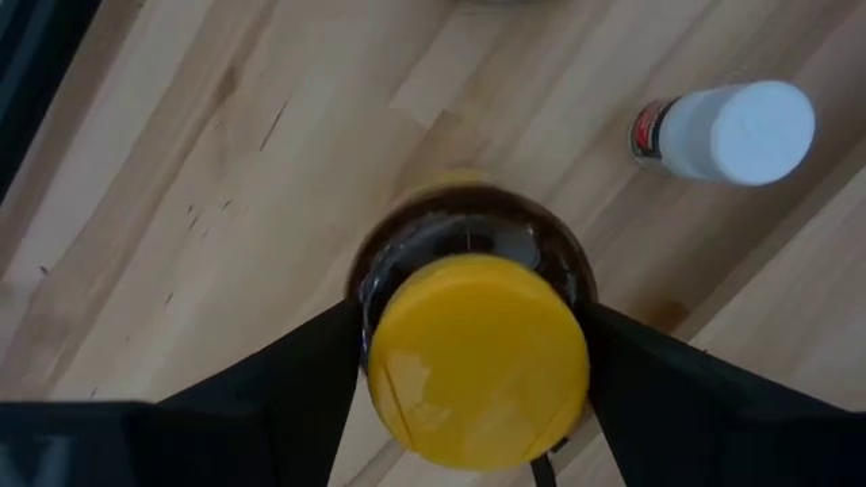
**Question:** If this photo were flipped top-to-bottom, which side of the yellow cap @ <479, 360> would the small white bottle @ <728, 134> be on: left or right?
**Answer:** right

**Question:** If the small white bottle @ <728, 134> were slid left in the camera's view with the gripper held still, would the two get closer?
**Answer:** yes

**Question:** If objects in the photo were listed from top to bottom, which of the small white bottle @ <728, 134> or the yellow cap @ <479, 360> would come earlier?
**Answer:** the small white bottle

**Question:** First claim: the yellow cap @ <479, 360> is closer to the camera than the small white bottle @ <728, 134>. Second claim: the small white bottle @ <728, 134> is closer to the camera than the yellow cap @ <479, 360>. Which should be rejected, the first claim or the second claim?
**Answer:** the second claim

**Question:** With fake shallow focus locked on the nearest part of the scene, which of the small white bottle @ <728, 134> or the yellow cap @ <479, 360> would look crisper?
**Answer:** the yellow cap

